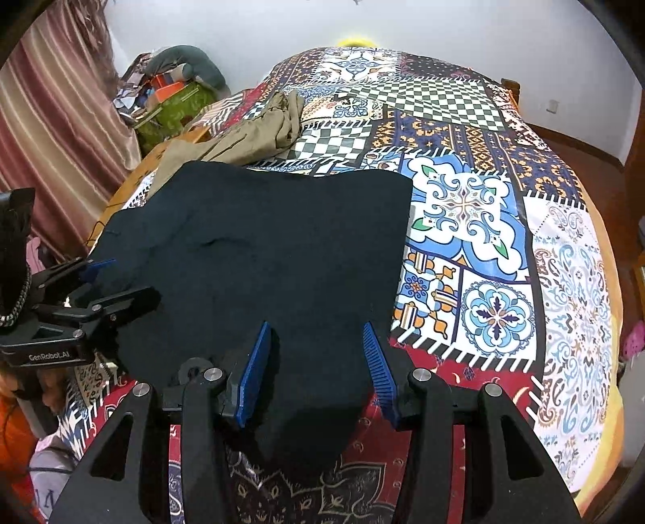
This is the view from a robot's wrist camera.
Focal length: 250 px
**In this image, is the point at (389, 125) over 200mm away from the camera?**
yes

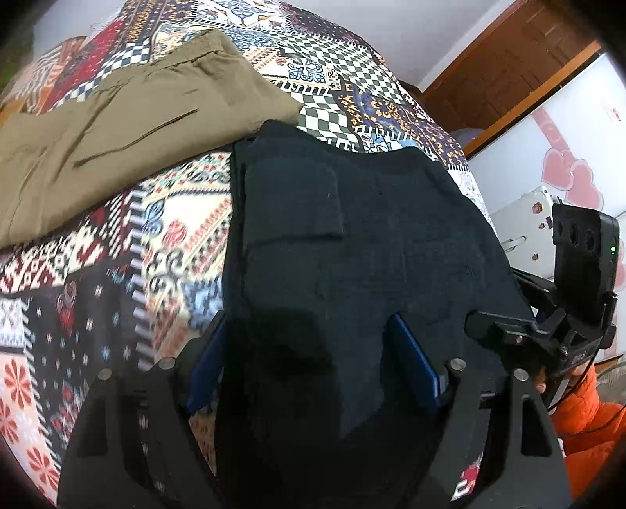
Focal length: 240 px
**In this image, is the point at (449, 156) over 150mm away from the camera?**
yes

